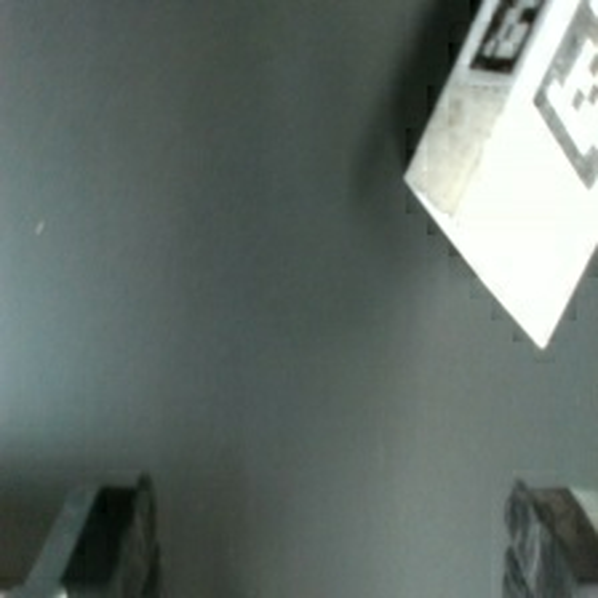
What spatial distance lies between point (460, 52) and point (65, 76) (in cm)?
10.5

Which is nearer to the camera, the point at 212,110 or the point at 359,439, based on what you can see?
the point at 212,110

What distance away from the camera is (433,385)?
13.3 cm

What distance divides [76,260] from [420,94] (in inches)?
3.88

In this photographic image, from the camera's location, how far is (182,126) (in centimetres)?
11.1

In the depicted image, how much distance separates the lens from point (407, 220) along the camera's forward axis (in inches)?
4.89

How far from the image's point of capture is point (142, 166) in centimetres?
11.1

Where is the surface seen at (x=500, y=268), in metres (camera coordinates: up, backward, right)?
(0.004, -0.105, 0.049)

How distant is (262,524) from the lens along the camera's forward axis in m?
0.14

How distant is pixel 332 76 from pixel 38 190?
0.262 feet

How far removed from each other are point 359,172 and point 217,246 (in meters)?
0.04

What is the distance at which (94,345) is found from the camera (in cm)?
12.0

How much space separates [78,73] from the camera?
0.351 feet

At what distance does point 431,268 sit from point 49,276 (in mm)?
108

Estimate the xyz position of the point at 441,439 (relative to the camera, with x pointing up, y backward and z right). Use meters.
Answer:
(-0.026, -0.137, 0.045)

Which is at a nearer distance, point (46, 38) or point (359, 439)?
point (46, 38)

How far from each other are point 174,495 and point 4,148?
0.07 m

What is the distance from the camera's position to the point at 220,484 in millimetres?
131

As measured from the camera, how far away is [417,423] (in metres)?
0.14

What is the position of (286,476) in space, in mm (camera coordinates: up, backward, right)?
(-32, -133, -5)
